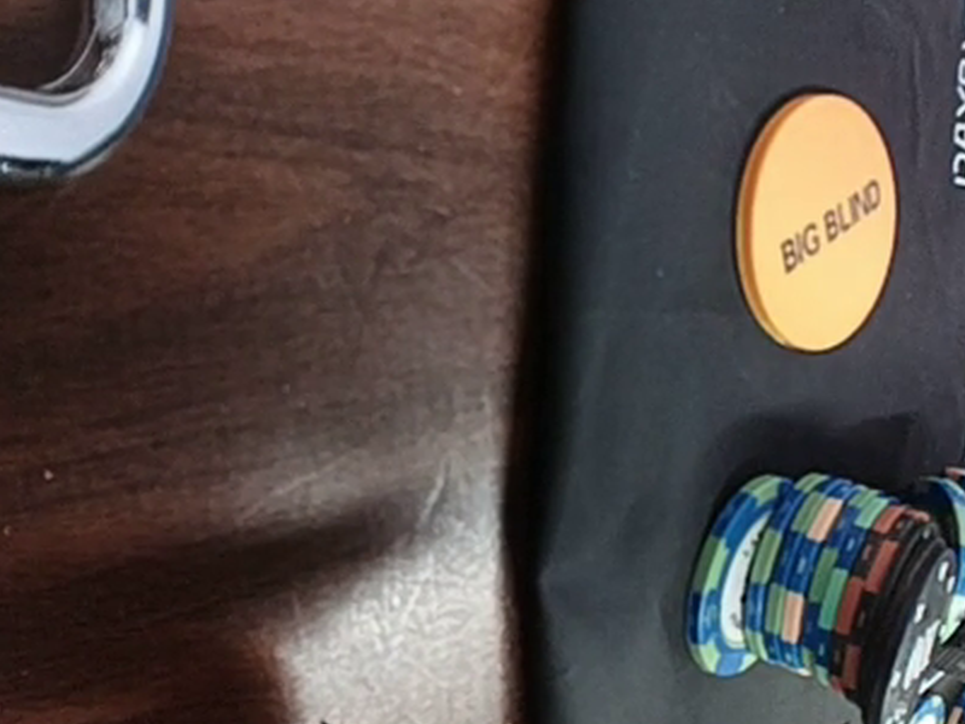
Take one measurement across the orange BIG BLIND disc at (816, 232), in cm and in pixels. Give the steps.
Actual size ≈ 4.8 cm
Edge pixels: (816, 97), (816, 351)
Size in the image = 351 - 97 = 254 px
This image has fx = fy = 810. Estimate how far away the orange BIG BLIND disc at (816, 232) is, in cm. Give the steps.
Distance from the camera = focal length · actual size / size in the image = 810 · 4.8 / 254 = 15.3 cm
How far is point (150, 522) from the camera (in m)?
0.086
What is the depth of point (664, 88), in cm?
11.7
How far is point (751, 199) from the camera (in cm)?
13.2
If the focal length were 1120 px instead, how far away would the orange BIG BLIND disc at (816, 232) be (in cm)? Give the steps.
Distance from the camera = focal length · actual size / size in the image = 1120 · 4.8 / 254 = 21.2 cm
